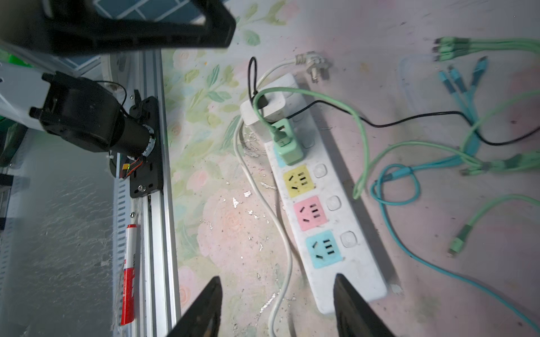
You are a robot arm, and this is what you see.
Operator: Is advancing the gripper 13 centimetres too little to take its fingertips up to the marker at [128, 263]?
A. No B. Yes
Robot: B
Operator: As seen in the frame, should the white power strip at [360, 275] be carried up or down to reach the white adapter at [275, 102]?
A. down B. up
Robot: B
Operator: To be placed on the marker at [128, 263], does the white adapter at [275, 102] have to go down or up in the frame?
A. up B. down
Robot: B
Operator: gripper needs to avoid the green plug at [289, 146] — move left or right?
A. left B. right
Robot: A
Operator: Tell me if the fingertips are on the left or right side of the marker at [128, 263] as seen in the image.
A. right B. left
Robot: A
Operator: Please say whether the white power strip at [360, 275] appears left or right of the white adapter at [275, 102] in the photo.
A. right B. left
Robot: A
